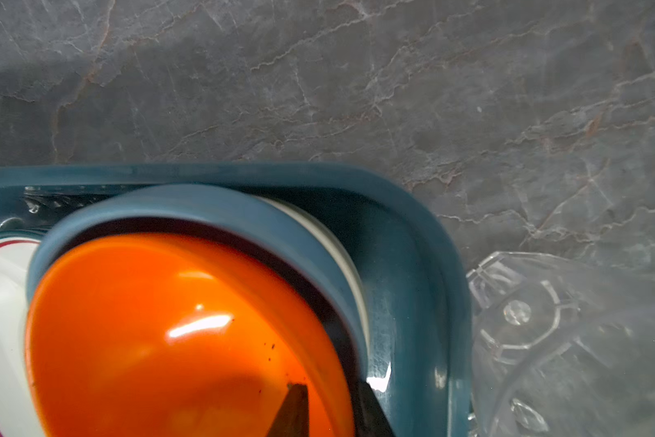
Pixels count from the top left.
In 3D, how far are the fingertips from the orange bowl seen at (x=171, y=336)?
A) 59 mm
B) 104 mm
A) 59 mm
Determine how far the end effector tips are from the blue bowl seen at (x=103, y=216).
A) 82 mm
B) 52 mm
A) 82 mm
